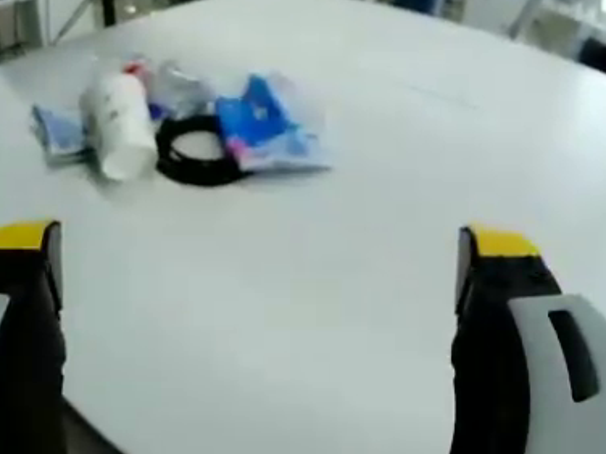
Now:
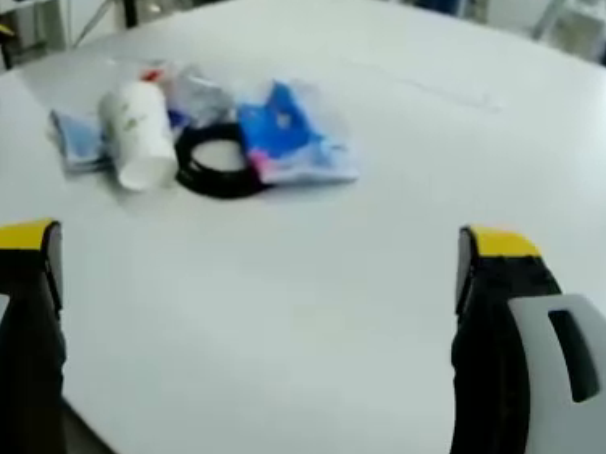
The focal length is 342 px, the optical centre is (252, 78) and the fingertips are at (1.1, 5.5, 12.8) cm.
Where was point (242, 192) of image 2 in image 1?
[221, 180]
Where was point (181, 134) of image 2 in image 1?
[161, 126]
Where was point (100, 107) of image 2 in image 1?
[82, 100]
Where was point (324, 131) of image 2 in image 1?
[300, 121]
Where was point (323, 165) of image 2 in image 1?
[299, 153]
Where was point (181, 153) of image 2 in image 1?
[161, 144]
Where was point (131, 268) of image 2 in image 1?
[116, 255]
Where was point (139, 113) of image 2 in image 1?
[121, 104]
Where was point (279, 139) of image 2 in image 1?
[256, 129]
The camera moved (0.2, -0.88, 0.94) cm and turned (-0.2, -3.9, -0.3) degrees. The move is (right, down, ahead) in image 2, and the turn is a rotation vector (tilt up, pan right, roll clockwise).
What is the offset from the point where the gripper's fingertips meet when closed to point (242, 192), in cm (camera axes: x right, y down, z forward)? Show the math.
Match in image 1: (221, 180)
Lens distortion: small
Without the rotation = (221, 180) rotated by (0.2, 3.9, 0.3) degrees = (244, 178)
Parallax in y = 178 − 192 = -14 px
Pixels from centre = 178 − 78 = 100 px
Depth = (focal length × move down − pixels from centre × move ahead) / parallax = (342 × (-0.88) − 100 × 0.94) / (-14) = (-300.96 − 94) / (-14) = -394.96 / (-14) = 28.2 cm
Right of the camera ≈ -0.9 cm
Down from the camera ≈ 9.8 cm
Offset = (right, down, depth) − fingertips = (-0.9, 9.8, 28.2) − (1.1, 5.5, 12.8) = (-2.0, 4.3, 15.4) cm
Between the fingers? no
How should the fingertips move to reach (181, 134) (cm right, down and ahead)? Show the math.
Match in image 1: (161, 126)
Lens distortion: small
Without the rotation = (161, 126) rotated by (0.2, 3.9, 0.3) degrees = (185, 124)
Parallax in y = 124 − 134 = -10 px
Pixels from centre = 124 − 78 = 46 px
Depth = (focal length × move down − pixels from centre × move ahead) / parallax = (342 × (-0.88) − 46 × 0.94) / (-10) = (-300.96 − 43.24) / (-10) = -344.2 / (-10) = 34.4 cm
Right of the camera ≈ -7.4 cm
Down from the camera ≈ 5.8 cm
Offset = (right, down, depth) − fingertips = (-7.4, 5.8, 34.4) − (1.1, 5.5, 12.8) = (-8.5, 0.3, 21.6) cm
Between the fingers? no
